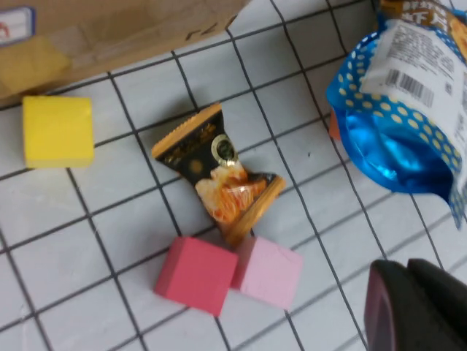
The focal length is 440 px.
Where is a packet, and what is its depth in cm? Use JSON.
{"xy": [236, 195], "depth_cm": 29.2}
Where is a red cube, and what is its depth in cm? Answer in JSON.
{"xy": [197, 273], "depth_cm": 25.9}
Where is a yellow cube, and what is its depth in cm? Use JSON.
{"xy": [57, 123], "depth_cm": 24.8}
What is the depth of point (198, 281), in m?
0.258
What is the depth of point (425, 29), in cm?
32.3
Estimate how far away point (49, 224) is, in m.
0.270
